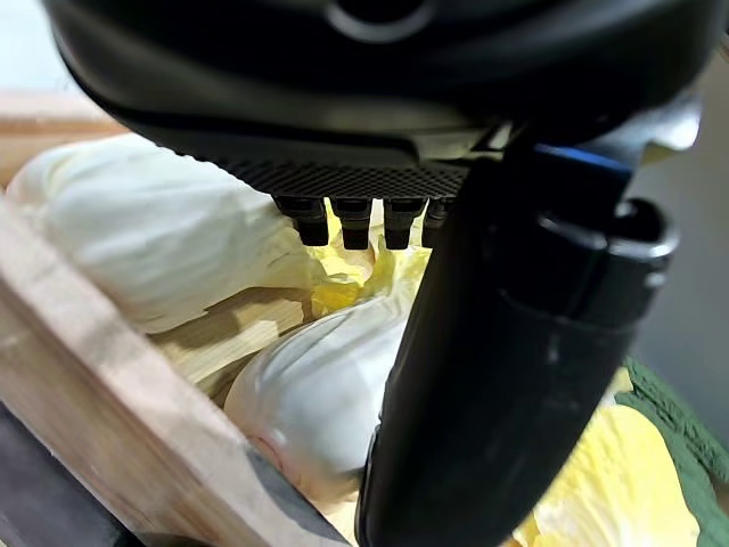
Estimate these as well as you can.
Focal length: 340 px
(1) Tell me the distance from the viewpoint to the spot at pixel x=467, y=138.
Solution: Approximately 5.1 cm.
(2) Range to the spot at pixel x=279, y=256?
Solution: Approximately 14.5 cm.
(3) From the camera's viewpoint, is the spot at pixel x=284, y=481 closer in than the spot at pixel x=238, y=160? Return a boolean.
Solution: False
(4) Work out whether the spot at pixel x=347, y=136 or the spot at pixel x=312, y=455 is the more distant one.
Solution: The spot at pixel x=312, y=455.
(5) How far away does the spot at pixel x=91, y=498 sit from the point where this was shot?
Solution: Approximately 11.7 cm.
